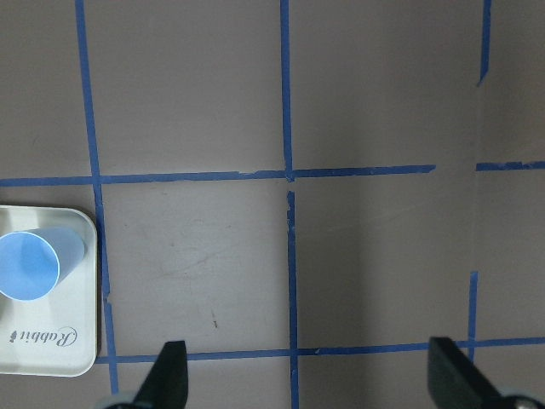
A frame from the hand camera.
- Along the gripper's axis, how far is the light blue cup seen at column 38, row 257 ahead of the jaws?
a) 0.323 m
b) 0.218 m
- a
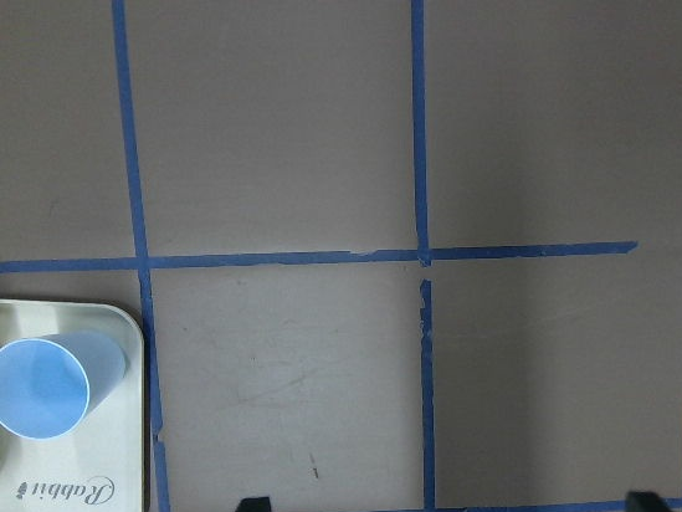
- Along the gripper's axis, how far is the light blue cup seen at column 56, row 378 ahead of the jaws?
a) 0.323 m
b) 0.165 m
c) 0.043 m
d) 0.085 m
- a
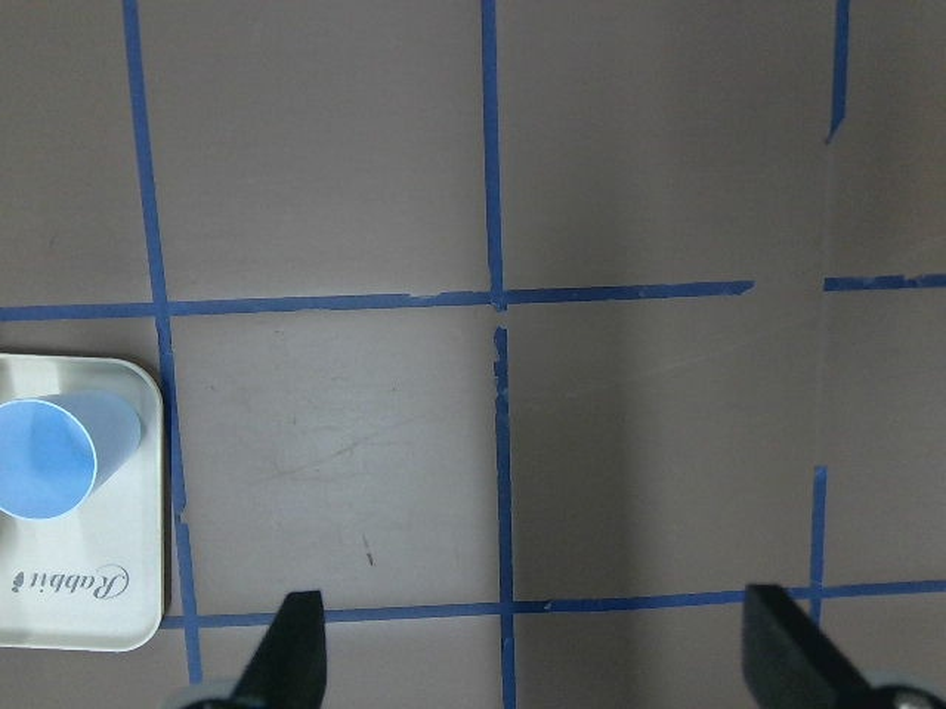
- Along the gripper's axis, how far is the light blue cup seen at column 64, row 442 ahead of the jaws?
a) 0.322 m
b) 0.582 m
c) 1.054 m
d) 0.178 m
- a
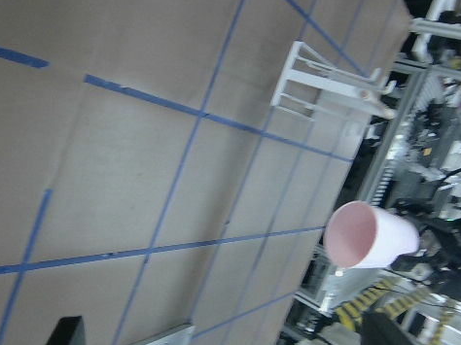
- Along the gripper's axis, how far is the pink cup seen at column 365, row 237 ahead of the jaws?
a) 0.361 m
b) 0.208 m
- a
